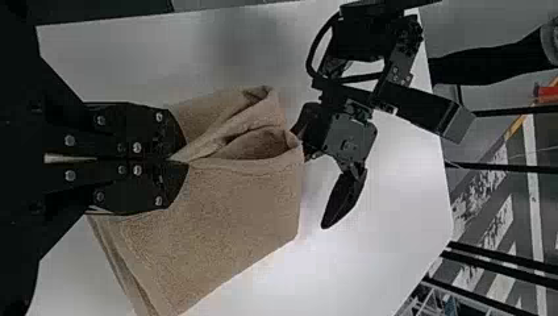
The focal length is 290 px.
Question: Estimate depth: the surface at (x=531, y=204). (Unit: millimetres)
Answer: 4516

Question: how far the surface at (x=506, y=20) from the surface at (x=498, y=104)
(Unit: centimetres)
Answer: 100.5

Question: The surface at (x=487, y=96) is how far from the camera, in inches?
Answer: 128.2

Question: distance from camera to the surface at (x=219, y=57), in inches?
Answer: 13.0

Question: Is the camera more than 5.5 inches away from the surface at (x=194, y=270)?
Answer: yes

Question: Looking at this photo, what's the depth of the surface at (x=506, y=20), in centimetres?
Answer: 294.2

